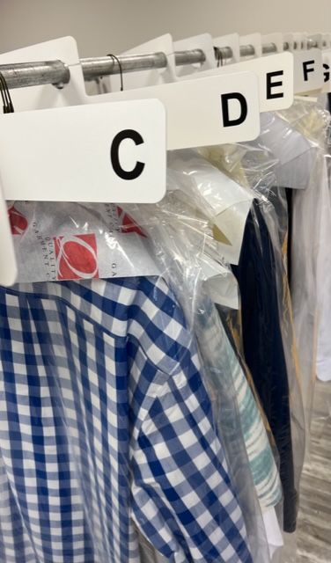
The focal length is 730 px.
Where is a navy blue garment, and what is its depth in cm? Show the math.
Location: (267, 346)
Opposite edges: (253, 203), (293, 530)
Size in the image = sqrt((293 - 253)^2 + (530 - 203)^2) = 329 px
Real size: about 57.4 cm
Distance from the camera = focal length * real size / size in the image = 730 * 57.4 / 329 = 127.4 cm
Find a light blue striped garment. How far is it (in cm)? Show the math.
Location: (246, 401)
Opposite edges: (202, 297), (275, 503)
Size in the image = sqrt((275 - 202)^2 + (503 - 297)^2) = 219 px
Real size: about 33.4 cm
Distance from the camera = focal length * real size / size in the image = 730 * 33.4 / 219 = 111.3 cm
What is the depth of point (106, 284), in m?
0.970
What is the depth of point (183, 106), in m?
1.084
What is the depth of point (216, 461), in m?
1.044
